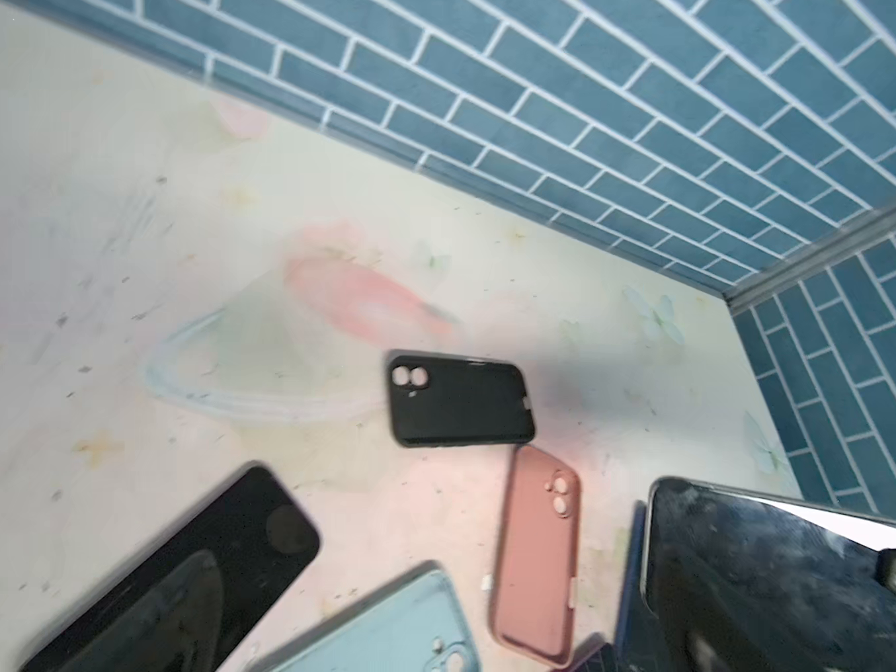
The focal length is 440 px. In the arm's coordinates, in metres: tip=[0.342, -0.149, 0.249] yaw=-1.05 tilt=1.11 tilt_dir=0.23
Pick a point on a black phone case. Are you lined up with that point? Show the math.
Black phone case: pixel (459, 401)
Spot straight below the gripper: (234, 602)
Error right in the picture ≈ 0.161 m
Error up in the picture ≈ 0.145 m
Picture right, in the arm's axes = (cos(yaw), sin(yaw)) = (cos(-1.05), sin(-1.05)) = (0.498, -0.867)
Picture up, in the arm's axes = (-sin(yaw), cos(yaw)) = (0.867, 0.498)
Move = error right × picture right + error up × picture up = 0.161 × (0.498, -0.867) + 0.145 × (0.867, 0.498) = (0.206, -0.067) m
Goal = tip + move = (0.342, -0.149) + (0.206, -0.067) = (0.548, -0.216) m
Length of the move = √(0.206² + (-0.067)²) = 0.217 m
Lined up (within 0.02 m)? 0.217 ≥ 0.02, so no
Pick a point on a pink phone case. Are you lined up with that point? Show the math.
Pink phone case: pixel (535, 542)
Spot straight below the gripper: (234, 602)
Error right in the picture ≈ 0.237 m
Error up in the picture ≈ 0.042 m
Picture right, in the arm's axes = (cos(yaw), sin(yaw)) = (cos(-1.05), sin(-1.05)) = (0.498, -0.867)
Picture up, in the arm's axes = (-sin(yaw), cos(yaw)) = (0.867, 0.498)
Move = error right × picture right + error up × picture up = 0.237 × (0.498, -0.867) + 0.042 × (0.867, 0.498) = (0.154, -0.185) m
Goal = tip + move = (0.342, -0.149) + (0.154, -0.185) = (0.496, -0.334) m
Length of the move = √(0.154² + (-0.185)²) = 0.241 m
Lined up (within 0.02 m)? 0.241 ≥ 0.02, so no
